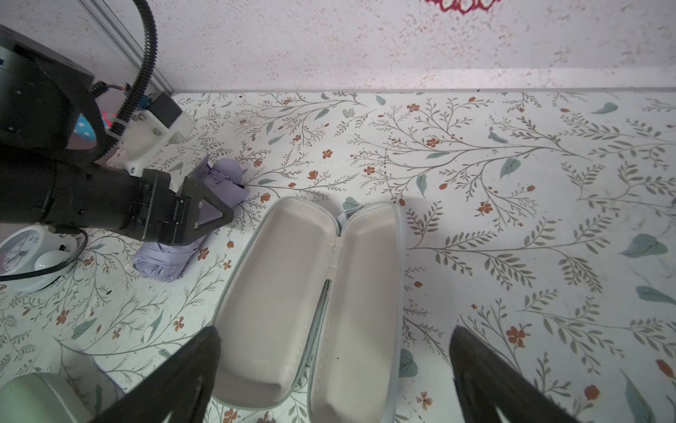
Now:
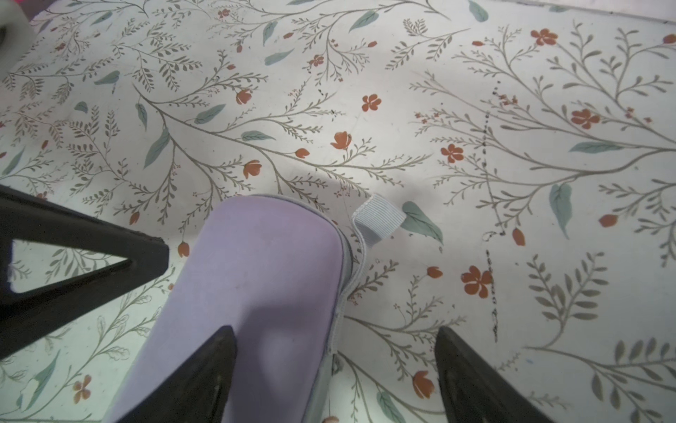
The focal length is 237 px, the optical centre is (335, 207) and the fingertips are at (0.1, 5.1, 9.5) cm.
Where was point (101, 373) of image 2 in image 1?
[189, 314]
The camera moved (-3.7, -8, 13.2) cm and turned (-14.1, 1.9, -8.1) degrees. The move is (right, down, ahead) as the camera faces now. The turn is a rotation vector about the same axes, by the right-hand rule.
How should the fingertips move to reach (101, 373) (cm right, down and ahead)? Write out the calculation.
Match in image 1: (189, 314)
Lens distortion: small
With the camera's turn undone = (189, 314) rotated by (14.1, -1.9, 8.1) degrees = (179, 231)
Parallax in y = 231 − 373 = -142 px
Pixels from centre = 231 − 207 = 24 px
Depth = (focal length × move down − pixels from centre × move ahead) / parallax = (237 × (-8) − 24 × 13.2) / (-142) = (-1896 − 316.8) / (-142) = -2212.8 / (-142) = 15.6 cm
Right of the camera ≈ -15.5 cm
Down from the camera ≈ 10.3 cm
Offset = (right, down, depth) − fingertips = (-15.5, 10.3, 15.6) − (0.1, 5.1, 9.5) = (-15.6, 5.2, 6.1) cm
Would the fingertips close on that exact spot? no
